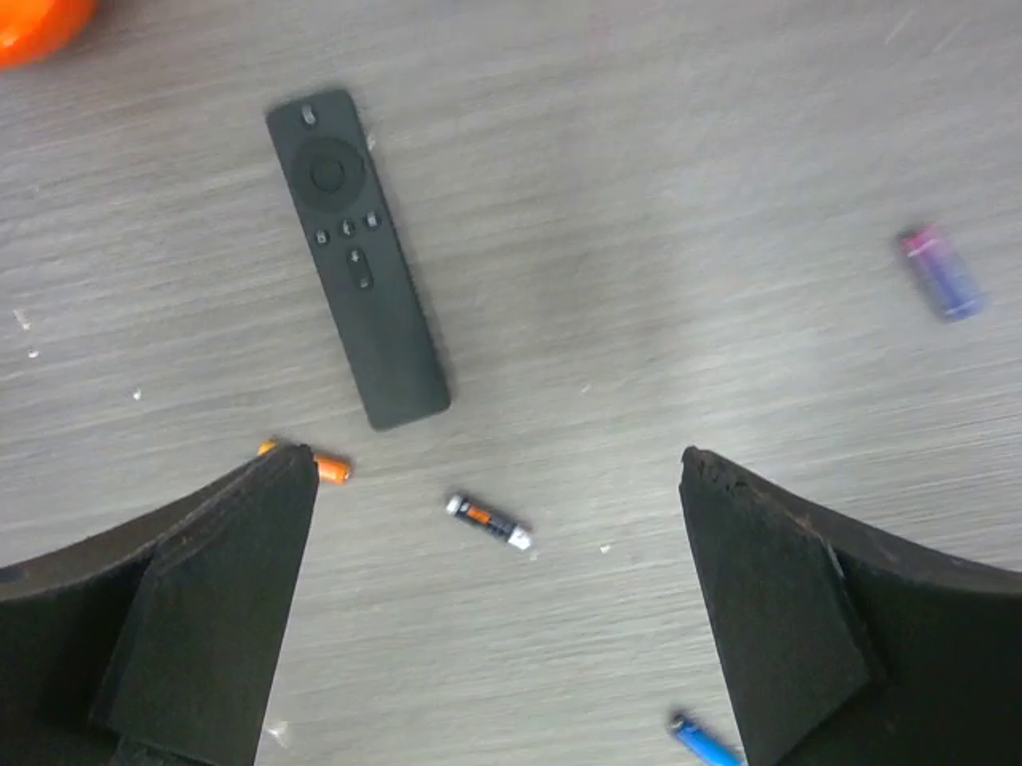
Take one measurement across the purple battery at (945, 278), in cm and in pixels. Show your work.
Physical size ≈ 4.3 cm
Opposite edges: (917, 230), (967, 315)
Size in pixels = √((967 − 917)² + (315 − 230)²) = 99 px
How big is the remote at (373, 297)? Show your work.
Physical size ≈ 14.9 cm
Opposite edges: (305, 98), (415, 420)
Size in pixels = √((415 − 305)² + (420 − 98)²) = 340 px
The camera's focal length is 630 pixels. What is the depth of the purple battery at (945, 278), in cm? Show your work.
Distance from the camera = focal length × physical size ÷ size in pixels = 630 × 4.3 ÷ 99 = 27.4 cm
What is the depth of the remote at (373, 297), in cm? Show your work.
Distance from the camera = focal length × physical size ÷ size in pixels = 630 × 14.9 ÷ 340 = 27.6 cm
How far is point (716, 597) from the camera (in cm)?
12.5
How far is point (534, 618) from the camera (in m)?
0.308
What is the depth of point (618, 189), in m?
0.278
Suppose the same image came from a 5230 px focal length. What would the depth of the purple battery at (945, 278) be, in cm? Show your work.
Distance from the camera = focal length × physical size ÷ size in pixels = 5230 × 4.3 ÷ 99 = 227.2 cm
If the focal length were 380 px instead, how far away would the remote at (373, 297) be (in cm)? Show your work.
Distance from the camera = focal length × physical size ÷ size in pixels = 380 × 14.9 ÷ 340 = 16.7 cm
